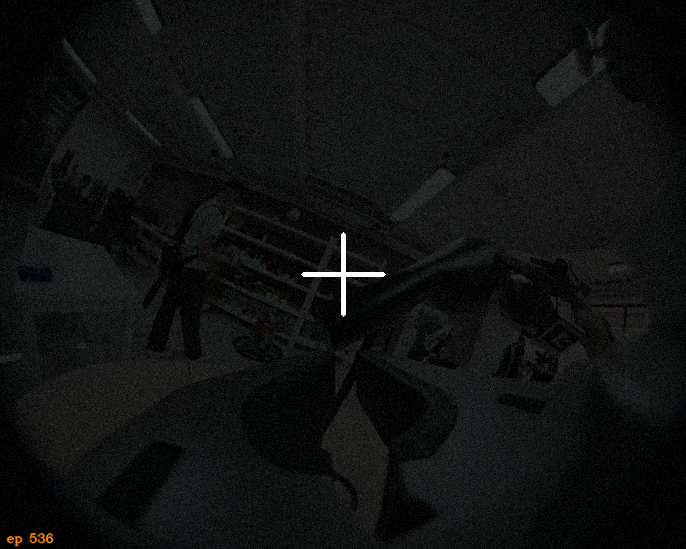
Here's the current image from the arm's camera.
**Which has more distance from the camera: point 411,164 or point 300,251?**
point 300,251

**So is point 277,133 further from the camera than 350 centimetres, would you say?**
no

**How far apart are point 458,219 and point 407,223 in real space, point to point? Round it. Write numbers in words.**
eighty-four centimetres

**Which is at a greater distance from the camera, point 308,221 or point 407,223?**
point 308,221

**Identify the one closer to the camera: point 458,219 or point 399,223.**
point 458,219

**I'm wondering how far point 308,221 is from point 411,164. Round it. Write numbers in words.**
two hundred twenty-four centimetres

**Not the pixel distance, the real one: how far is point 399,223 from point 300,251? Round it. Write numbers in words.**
one hundred ninety-four centimetres

